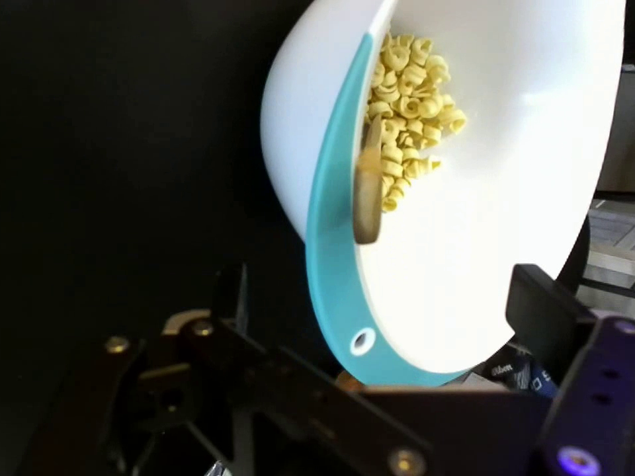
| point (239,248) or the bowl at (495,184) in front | Point (239,248) |
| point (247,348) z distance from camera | 0.10 m |
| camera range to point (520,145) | 0.41 m |
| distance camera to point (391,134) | 0.41 m |
